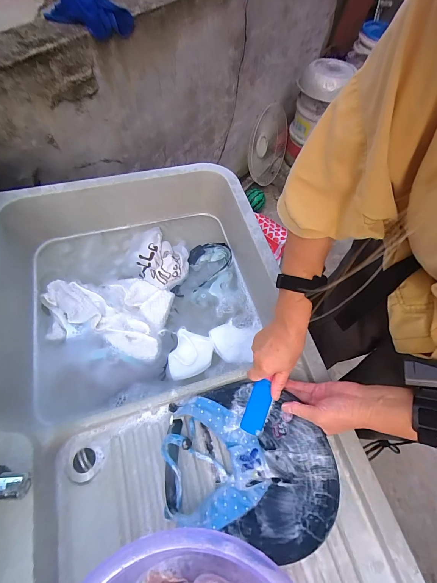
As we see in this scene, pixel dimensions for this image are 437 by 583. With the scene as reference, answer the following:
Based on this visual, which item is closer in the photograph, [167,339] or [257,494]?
[257,494]

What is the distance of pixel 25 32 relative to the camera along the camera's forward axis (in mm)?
686

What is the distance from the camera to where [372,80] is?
0.779 ft

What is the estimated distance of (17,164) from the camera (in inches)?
28.16

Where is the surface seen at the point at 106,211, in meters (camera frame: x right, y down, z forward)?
(-0.296, -0.211, 0.746)

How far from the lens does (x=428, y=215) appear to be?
246 millimetres

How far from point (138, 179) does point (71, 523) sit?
0.671 m

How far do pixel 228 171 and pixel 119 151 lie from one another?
0.489 m

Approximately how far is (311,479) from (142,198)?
69.8 centimetres

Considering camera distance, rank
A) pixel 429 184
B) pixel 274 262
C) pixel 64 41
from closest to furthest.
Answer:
pixel 429 184
pixel 274 262
pixel 64 41

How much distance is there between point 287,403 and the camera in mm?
435

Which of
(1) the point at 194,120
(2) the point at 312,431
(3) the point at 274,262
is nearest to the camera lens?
(2) the point at 312,431

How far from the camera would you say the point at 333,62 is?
166.3 cm

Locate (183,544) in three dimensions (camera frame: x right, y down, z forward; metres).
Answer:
(-0.039, 0.284, 0.321)

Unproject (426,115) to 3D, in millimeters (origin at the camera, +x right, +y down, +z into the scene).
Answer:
(160, -136, 216)

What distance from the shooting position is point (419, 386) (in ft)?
1.130

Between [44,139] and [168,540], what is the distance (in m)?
0.897

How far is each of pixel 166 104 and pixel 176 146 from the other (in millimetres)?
184

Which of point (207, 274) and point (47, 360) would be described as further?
point (207, 274)

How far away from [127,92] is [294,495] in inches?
45.15

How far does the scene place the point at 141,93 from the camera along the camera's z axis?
3.184 ft

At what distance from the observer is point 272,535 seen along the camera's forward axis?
1.247 feet

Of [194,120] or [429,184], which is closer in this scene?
[429,184]
